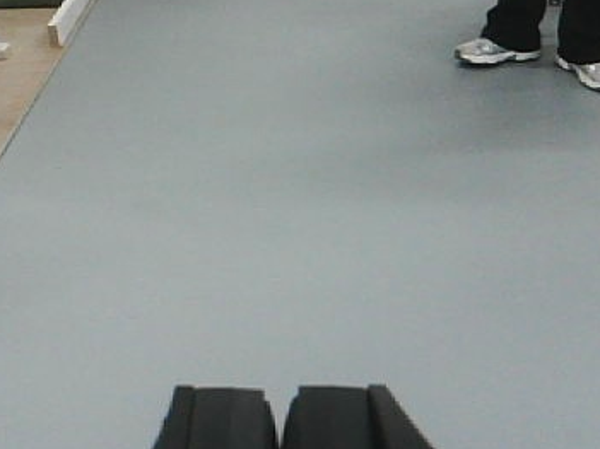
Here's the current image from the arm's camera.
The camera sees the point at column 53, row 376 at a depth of 1.45 m.
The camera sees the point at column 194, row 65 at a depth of 2.72 m.
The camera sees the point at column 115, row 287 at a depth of 1.67 m.
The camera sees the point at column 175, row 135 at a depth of 2.28 m.
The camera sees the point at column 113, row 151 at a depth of 2.20 m.
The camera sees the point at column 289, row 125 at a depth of 2.33 m.
